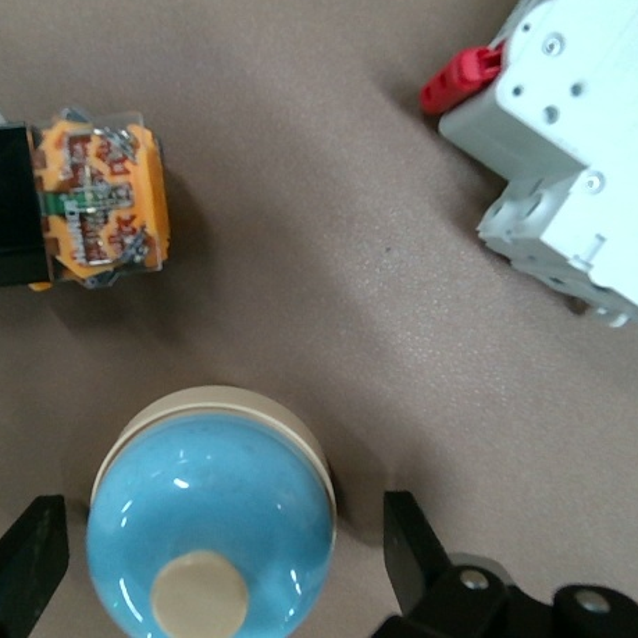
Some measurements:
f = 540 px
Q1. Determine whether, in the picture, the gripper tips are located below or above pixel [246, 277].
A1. below

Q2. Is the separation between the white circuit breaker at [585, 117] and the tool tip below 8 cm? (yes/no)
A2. no

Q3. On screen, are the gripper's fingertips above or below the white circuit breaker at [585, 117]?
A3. below

